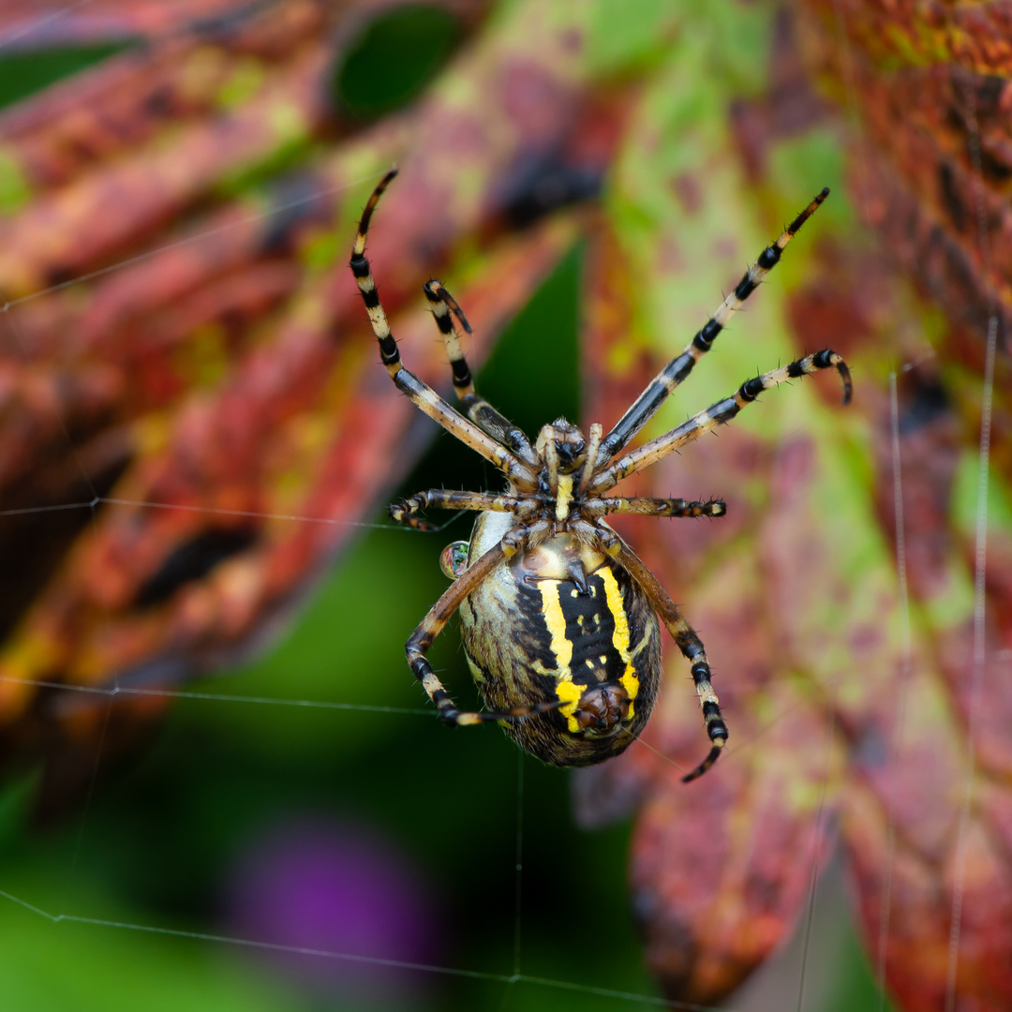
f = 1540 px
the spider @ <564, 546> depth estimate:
7.7 cm.
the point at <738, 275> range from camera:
7.9 cm.
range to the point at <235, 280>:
7.8 cm.
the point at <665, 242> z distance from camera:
7.8 cm.
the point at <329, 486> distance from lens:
7.7 cm.
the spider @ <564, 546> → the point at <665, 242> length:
1.6 cm.
